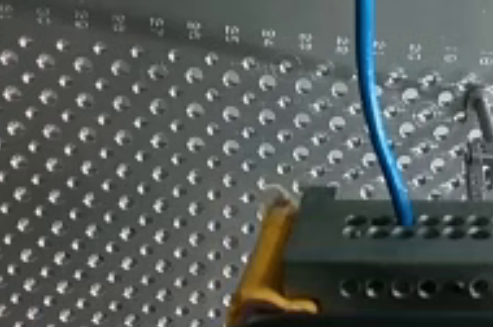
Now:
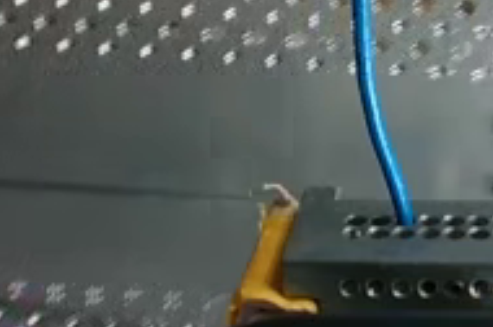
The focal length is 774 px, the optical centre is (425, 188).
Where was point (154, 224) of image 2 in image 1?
out of view
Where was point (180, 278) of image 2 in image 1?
[424, 32]
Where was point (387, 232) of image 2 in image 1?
on the gripper
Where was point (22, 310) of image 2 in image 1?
[272, 59]
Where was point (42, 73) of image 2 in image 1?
out of view
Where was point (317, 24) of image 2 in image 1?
out of view
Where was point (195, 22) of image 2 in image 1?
out of view
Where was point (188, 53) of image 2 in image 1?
out of view
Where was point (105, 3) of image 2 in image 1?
out of view
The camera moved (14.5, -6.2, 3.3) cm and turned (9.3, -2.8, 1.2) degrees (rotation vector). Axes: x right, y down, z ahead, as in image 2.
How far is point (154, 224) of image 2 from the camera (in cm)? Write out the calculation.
Same point in image 1: out of view, so can't triangulate
Depth by eye ~ 39.2 cm
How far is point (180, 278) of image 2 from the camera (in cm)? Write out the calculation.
Same point in image 1: (424, 32)
Lens distortion: small
With the camera's turn undone = (424, 32) rotated by (-9.3, 2.8, -1.2) degrees = (460, 159)
Parallax in x = 460 - 180 = 280 px
Pixels from centre = 460 - 425 = 35 px
Depth = (focal length * move right - pixels from centre * move ahead) / parallax = (774 * 14.5 - 35 * 3.3) / 280 = (11223 - 115.5) / 280 = 11107.5 / 280 = 39.7 cm
